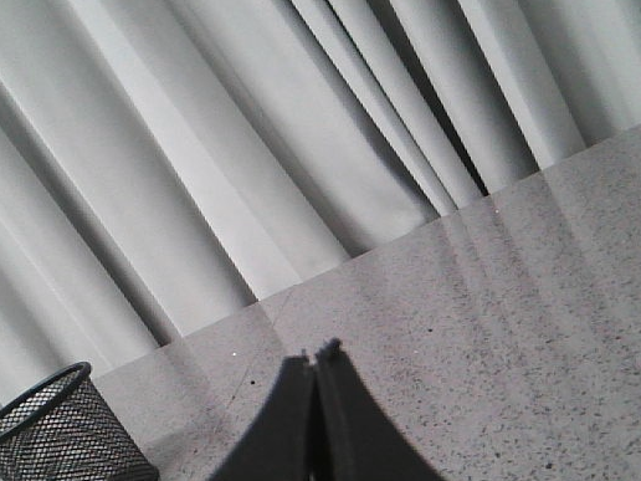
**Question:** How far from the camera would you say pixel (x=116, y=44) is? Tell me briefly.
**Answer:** Maybe 66.5cm.

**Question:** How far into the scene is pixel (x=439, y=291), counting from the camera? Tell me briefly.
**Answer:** Close to 48.4cm.

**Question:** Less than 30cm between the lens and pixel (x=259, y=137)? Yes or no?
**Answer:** No.

